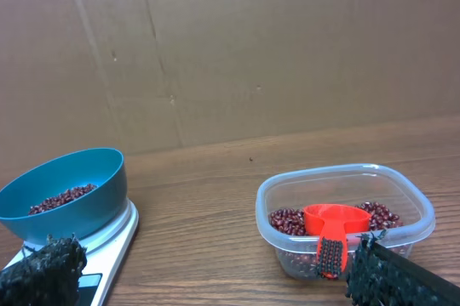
Prompt: Estimate how much forward motion is left before the fingertips come level with the blue bowl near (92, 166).
Response: 32.0 centimetres

Prompt: How deep is the orange scoop relative to the fingertips, in the gripper's pointing direction?
Response: 13.0 centimetres

Prompt: Is the blue bowl sitting left or right of the fingertips?
Response: Left

Prompt: Left or right: which way must the jaws travel to line up with the orange scoop?
Response: Right

